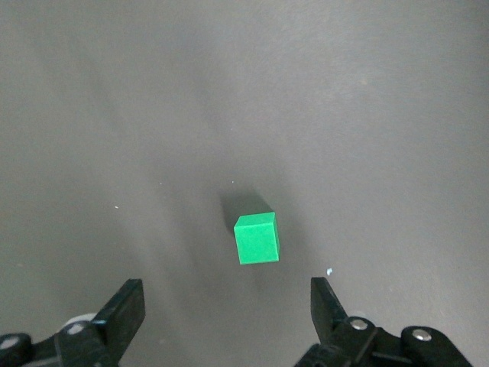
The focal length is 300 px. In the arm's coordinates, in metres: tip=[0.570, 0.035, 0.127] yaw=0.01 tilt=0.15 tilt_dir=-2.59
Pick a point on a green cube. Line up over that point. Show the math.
Green cube: at (255, 229)
Going straight down, the gripper lands at: (247, 242)
Gap right in the image ~ 0.007 m
Gap up in the image ~ 0.012 m
Image right, in the arm's axes = (cos(yaw), sin(yaw)) = (cos(0.01), sin(0.01)) = (1.000, 0.010)
Image up, in the arm's axes = (-sin(yaw), cos(yaw)) = (-0.010, 1.000)
Move = gap right * image right + gap up * image up = 0.007 * (1.000, 0.010) + 0.012 * (-0.010, 1.000) = (0.007, 0.012) m
Goal = tip + move = (0.570, 0.035) + (0.007, 0.012) = (0.577, 0.047) m
Distance to move = sqrt(0.007**2 + 0.012**2) = 0.014 m
Already lined up (within 0.02 m)? 0.014 < 0.02, so yes
